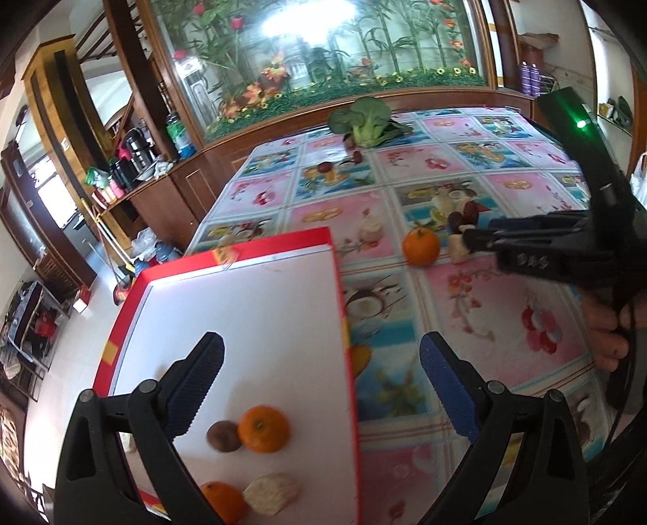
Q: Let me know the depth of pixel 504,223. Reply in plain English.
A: The depth is 6.9 in.
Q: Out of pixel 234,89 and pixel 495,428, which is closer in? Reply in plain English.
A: Pixel 495,428 sits closer.
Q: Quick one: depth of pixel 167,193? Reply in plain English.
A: I'd estimate 47.9 in.
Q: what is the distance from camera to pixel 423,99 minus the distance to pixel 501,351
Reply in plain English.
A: 34.3 in more distance.
